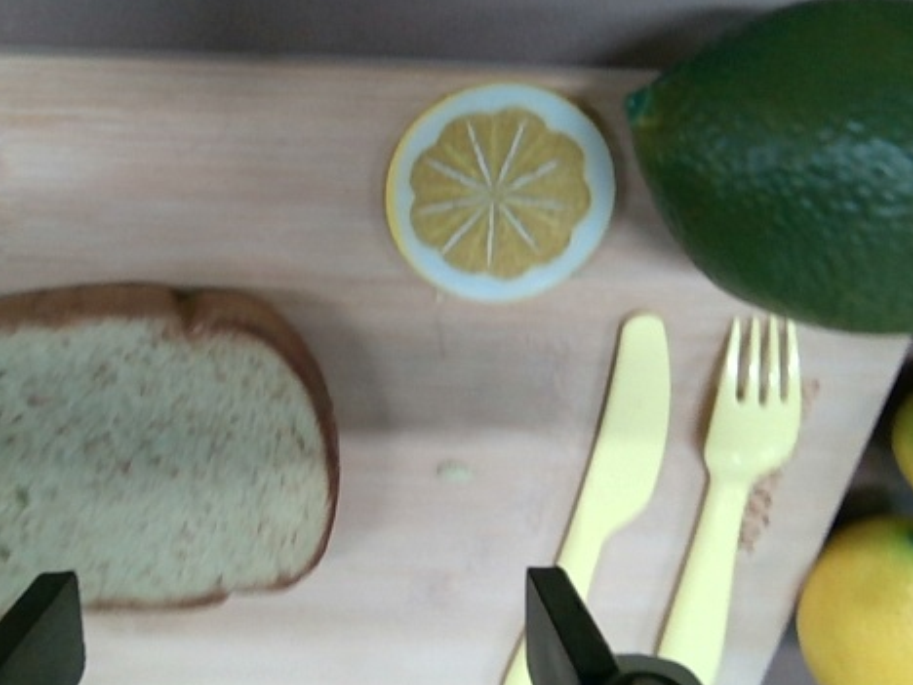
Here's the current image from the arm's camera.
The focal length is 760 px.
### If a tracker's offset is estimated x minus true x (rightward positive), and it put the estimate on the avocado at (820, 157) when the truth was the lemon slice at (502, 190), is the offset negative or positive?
Positive

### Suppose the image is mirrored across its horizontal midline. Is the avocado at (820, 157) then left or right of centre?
Right

